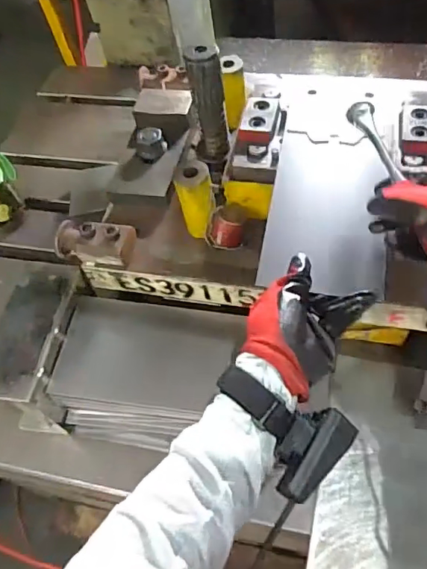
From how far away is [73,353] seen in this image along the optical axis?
577 millimetres

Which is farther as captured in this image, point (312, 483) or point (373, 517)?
point (373, 517)

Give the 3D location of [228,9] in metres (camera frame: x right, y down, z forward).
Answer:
(0.056, -1.028, 1.733)

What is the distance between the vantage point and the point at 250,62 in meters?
1.269

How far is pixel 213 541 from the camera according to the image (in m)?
0.337

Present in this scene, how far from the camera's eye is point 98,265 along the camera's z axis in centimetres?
59.1

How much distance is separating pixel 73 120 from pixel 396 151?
0.652m

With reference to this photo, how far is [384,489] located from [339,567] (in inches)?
4.00

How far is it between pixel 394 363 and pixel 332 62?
0.972 metres

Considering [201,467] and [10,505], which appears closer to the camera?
[201,467]

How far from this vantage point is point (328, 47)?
132.1 cm

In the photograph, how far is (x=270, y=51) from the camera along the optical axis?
132.4cm

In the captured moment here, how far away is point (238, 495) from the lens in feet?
1.145

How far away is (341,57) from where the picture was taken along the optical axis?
4.204 feet

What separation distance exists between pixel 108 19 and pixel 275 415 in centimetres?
91.4

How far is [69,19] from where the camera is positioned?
1.149 metres

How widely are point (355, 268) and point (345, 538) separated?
27.8cm

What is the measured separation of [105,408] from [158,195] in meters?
0.268

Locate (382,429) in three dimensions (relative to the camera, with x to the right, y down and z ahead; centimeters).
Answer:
(20.1, 17.0, 58.5)

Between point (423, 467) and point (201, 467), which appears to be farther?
point (423, 467)

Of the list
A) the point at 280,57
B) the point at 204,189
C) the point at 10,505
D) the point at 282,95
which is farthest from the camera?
the point at 10,505

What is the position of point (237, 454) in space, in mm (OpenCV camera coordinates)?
(17, 119, 355)

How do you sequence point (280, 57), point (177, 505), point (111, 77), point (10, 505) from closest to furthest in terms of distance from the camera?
point (177, 505), point (111, 77), point (280, 57), point (10, 505)
